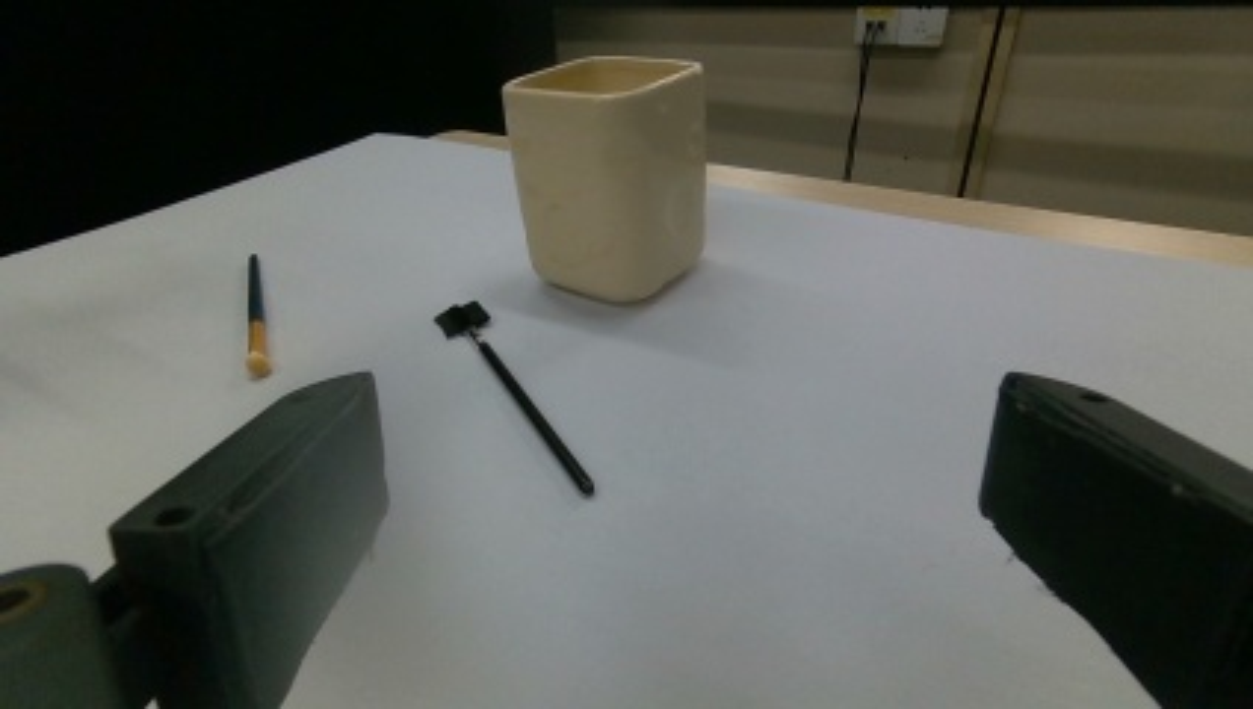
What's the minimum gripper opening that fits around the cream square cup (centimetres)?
9.8 centimeters

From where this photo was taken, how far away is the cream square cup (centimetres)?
29.9 centimeters

